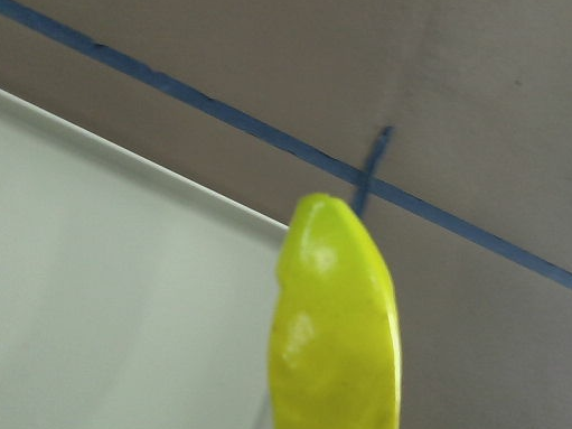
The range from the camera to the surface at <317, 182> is 309 millimeters.
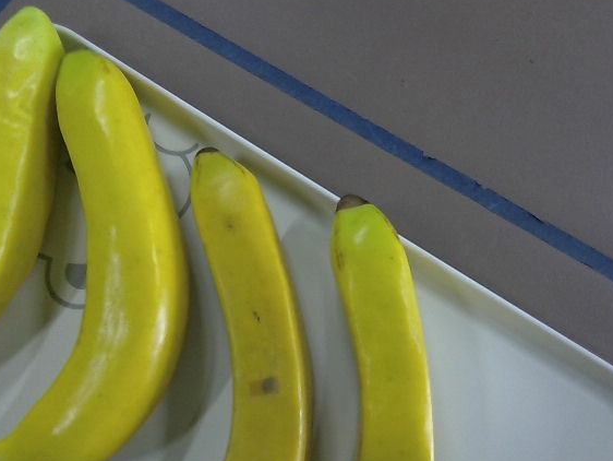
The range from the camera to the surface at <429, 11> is 277 millimeters.
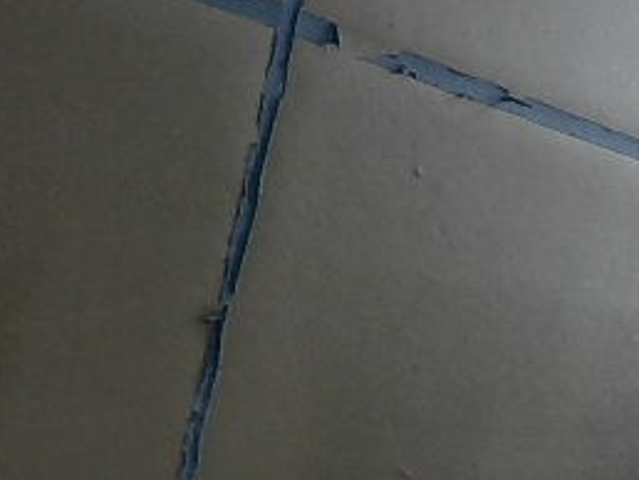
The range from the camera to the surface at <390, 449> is 477 millimeters.
